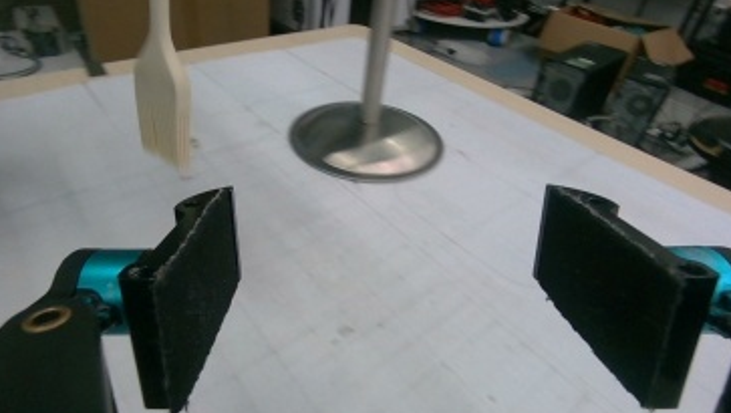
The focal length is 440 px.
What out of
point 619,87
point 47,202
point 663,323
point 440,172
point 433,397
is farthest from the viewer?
point 619,87

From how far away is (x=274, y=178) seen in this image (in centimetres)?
35.6

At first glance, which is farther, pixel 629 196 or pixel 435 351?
pixel 629 196

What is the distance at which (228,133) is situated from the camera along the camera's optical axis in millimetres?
403

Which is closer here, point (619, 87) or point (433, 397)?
point (433, 397)

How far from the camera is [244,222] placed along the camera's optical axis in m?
0.312

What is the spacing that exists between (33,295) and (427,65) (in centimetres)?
52.2

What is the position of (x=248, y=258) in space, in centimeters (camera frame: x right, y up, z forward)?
(-7.7, -3.4, 28.4)

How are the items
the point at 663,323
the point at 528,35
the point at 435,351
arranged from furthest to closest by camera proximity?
1. the point at 528,35
2. the point at 435,351
3. the point at 663,323

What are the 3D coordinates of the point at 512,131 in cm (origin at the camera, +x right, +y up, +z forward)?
(15.4, 7.9, 46.7)

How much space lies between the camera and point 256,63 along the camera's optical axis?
0.542 meters

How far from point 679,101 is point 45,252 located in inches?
110.94

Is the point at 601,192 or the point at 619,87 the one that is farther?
the point at 619,87

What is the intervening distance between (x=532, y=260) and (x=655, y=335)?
9.97 inches

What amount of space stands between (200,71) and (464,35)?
2.713 metres

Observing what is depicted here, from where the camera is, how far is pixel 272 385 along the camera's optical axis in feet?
0.720

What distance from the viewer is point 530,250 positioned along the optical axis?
0.321 metres

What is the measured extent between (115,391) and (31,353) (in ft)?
0.619

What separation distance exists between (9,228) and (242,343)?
18.8 centimetres

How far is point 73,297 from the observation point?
64mm

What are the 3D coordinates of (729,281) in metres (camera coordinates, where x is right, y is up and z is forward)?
(0.059, -0.012, 0.074)

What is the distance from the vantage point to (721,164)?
0.958 m

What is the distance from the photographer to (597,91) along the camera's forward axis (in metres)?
1.661
